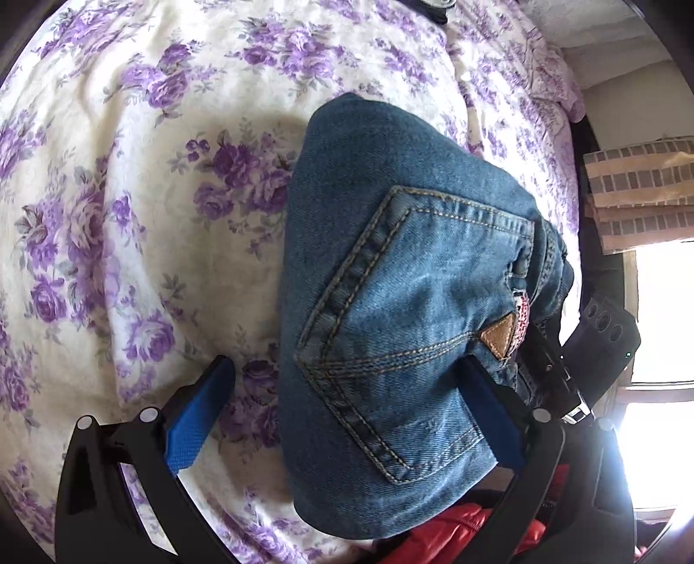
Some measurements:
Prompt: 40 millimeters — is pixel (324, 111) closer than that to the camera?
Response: no

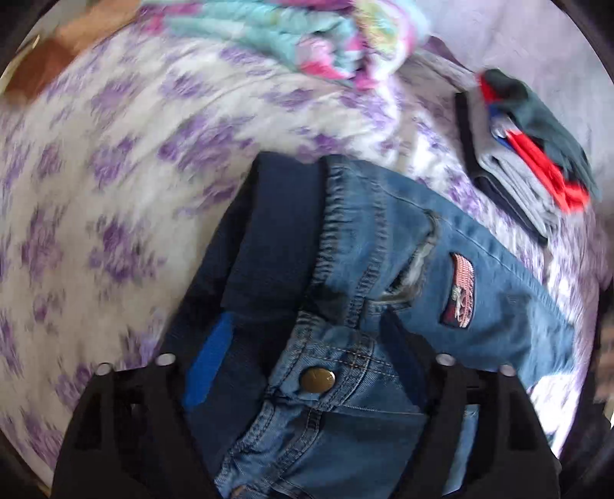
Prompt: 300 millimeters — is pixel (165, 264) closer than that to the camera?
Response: yes

